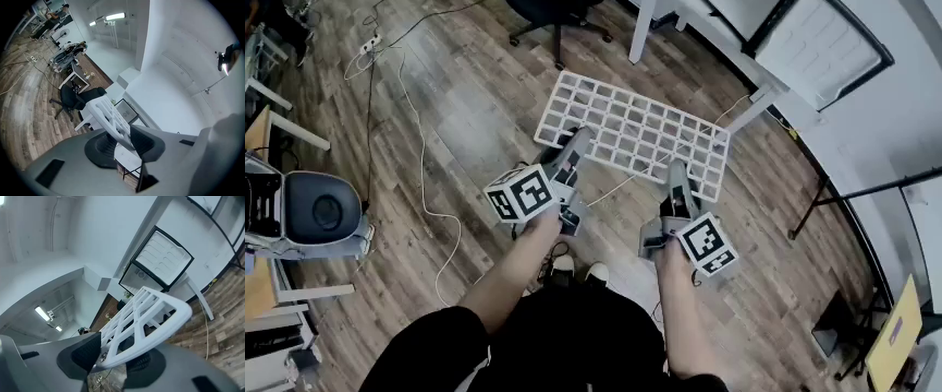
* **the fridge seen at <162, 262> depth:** 59.6 cm.
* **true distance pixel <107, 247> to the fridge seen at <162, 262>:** 95.1 cm.
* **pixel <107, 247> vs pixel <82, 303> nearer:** Pixel <107, 247>.
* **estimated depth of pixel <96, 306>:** 226.6 cm.
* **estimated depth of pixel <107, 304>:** 221.4 cm.
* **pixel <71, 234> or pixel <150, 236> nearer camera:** Pixel <150, 236>.
